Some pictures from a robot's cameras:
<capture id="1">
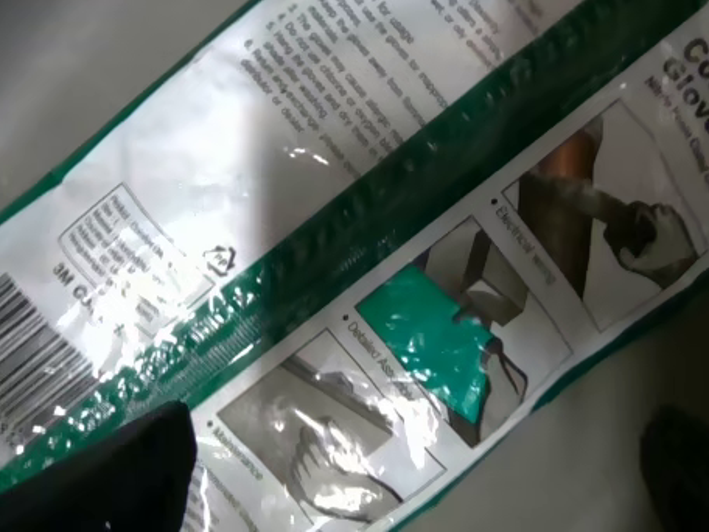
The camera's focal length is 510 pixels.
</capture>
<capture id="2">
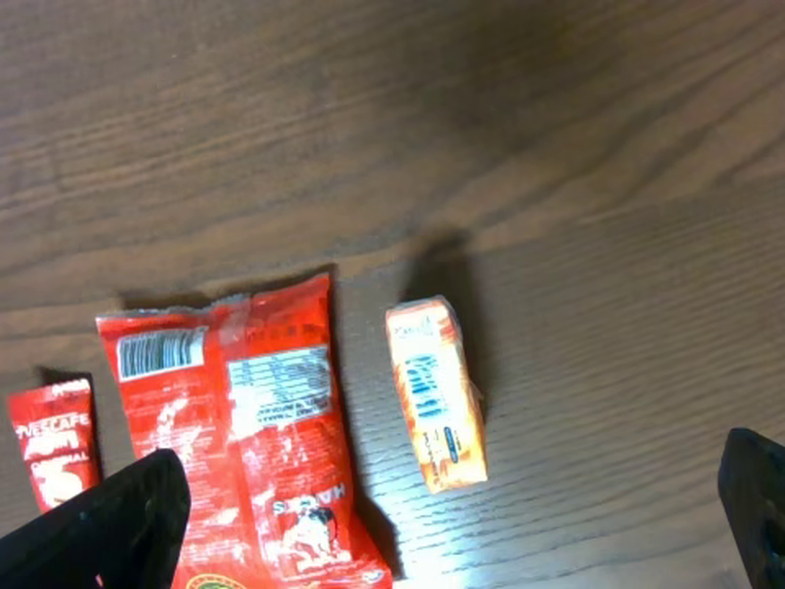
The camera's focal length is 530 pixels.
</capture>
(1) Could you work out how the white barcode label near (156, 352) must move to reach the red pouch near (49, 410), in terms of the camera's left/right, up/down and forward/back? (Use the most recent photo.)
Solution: 6.5 centimeters left, 3.1 centimeters down, 2.3 centimeters forward
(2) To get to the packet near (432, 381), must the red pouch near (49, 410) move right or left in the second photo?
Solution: Right
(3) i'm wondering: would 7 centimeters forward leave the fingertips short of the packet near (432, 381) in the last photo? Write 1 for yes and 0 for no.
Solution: 1
